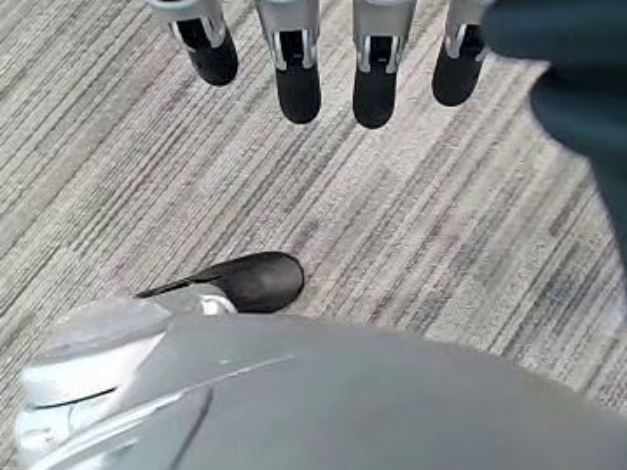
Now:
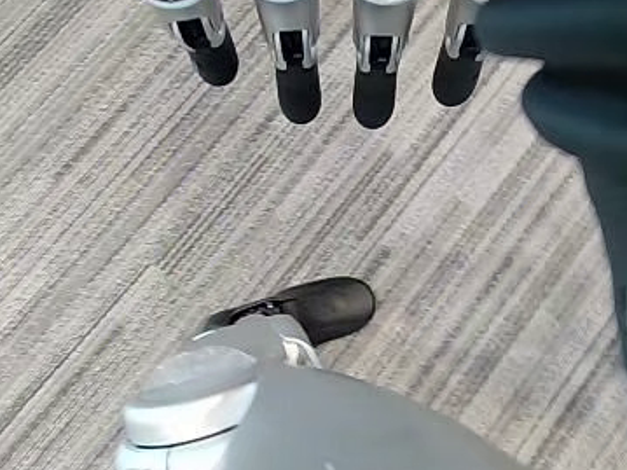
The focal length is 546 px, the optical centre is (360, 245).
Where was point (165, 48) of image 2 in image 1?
[66, 6]
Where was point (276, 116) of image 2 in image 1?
[194, 82]
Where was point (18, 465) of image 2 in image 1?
out of view
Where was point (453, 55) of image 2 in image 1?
on the gripper
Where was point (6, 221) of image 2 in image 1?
out of view
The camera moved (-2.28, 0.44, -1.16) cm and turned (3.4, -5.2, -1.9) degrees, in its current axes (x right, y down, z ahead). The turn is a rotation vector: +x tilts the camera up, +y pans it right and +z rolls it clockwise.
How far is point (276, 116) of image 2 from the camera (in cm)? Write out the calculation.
In image 1: (194, 82)
Lens distortion: small
Without the rotation = (194, 82) rotated by (-3.4, 5.2, 1.9) degrees = (254, 116)
Parallax in x = 254 - 276 = -22 px
Pixels from centre = 254 - 360 = -106 px
Depth = (focal length * move right - pixels from centre * move ahead) / parallax = (546 * (-2.28) - (-106) * (-1.16)) / (-22) = (-1244.88 - 122.96) / (-22) = -1367.84 / (-22) = 62.2 cm
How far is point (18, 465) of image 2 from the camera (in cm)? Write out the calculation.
In image 1: out of view, so can't triangulate
Estimated depth ~ 54.6 cm
